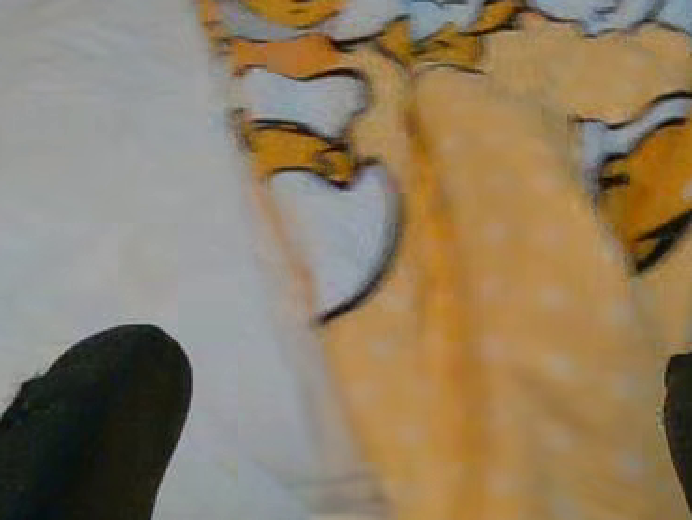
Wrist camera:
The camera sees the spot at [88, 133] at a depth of 54.4cm.
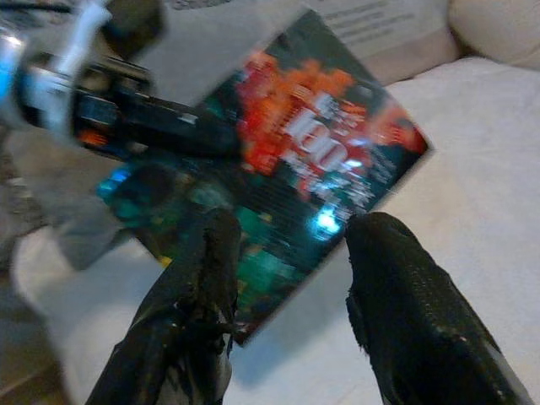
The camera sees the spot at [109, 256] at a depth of 41.1cm.
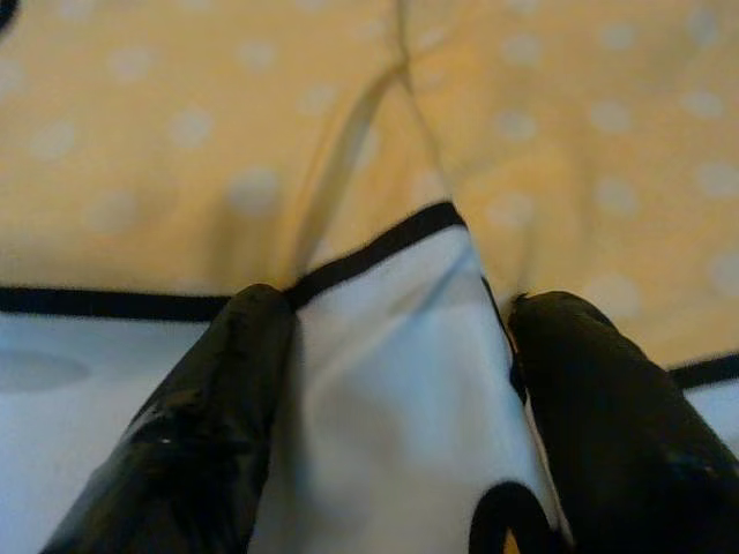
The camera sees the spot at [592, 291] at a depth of 10.2cm.
